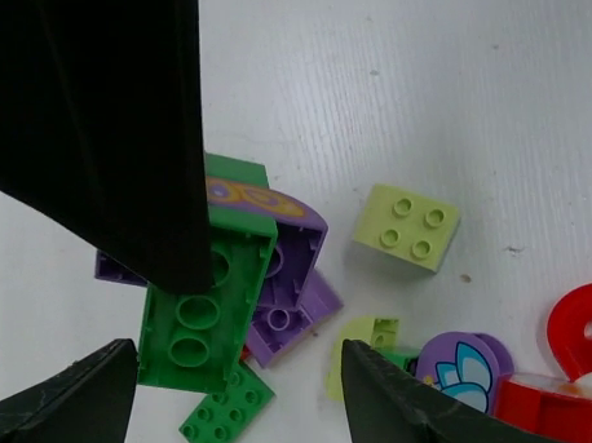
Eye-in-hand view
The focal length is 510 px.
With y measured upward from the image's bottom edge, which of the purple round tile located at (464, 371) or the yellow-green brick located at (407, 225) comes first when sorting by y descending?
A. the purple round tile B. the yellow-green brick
B. the yellow-green brick
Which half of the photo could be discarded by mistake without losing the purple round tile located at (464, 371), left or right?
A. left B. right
A. left
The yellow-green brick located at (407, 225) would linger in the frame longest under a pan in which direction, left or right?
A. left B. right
B. right
